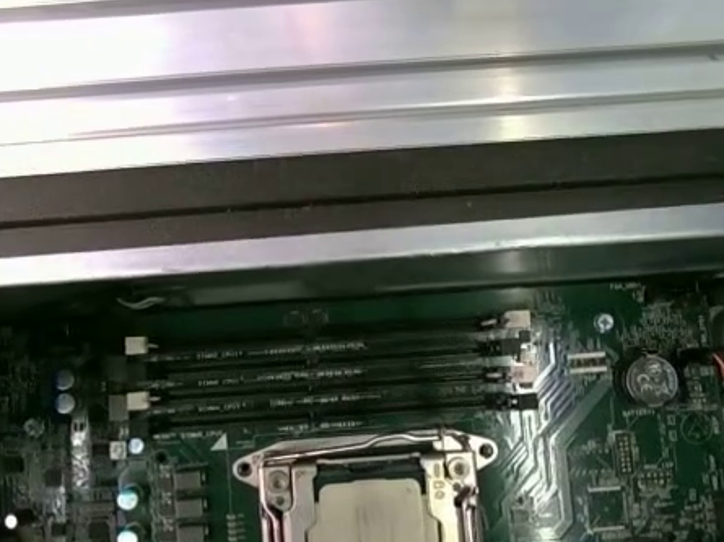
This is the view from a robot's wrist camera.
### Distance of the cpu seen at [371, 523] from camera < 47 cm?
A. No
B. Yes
B

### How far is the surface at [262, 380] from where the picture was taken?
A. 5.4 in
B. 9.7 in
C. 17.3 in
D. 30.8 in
B

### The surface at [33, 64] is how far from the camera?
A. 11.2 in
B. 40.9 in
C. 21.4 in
A

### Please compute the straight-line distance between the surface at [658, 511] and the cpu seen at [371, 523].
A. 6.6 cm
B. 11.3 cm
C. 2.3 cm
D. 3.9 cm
B

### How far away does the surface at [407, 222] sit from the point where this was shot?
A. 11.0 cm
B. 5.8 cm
A

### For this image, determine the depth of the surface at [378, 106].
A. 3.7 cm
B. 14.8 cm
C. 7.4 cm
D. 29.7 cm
D

